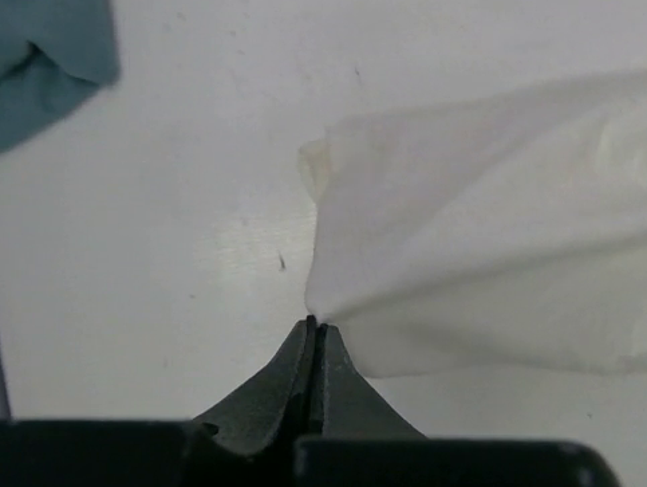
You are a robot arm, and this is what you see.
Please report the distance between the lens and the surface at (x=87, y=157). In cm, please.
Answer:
About 39.2 cm
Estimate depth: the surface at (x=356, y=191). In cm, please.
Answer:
About 36.5 cm
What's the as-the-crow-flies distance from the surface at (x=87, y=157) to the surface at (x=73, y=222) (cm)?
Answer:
About 4.8 cm
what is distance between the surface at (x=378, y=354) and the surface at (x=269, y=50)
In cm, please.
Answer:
About 23.0 cm
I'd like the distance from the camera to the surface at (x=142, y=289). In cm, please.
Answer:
About 38.4 cm
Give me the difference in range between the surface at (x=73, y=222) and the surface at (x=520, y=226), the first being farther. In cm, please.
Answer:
About 5.6 cm
